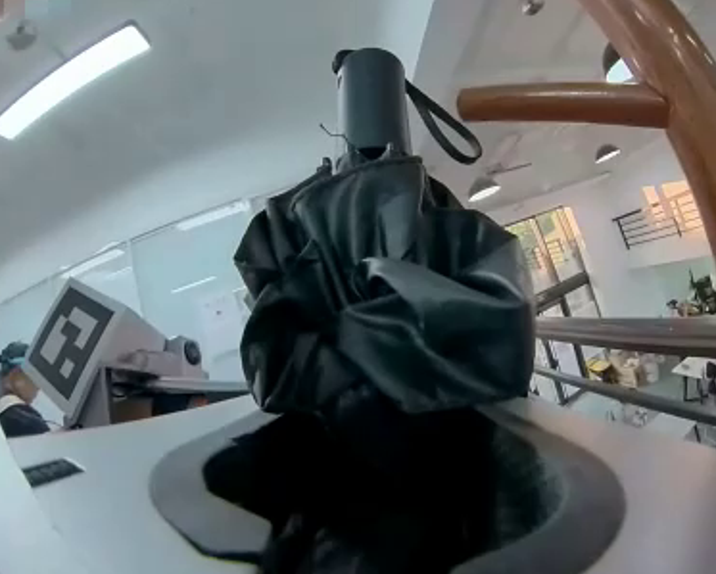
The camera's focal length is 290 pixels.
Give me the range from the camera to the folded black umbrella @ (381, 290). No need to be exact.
3 inches

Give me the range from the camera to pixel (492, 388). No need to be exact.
3 inches

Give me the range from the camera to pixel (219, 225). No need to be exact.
100 inches

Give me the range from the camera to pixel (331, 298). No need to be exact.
3 inches

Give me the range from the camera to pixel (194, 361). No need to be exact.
8 inches

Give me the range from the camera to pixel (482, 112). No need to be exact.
4 inches

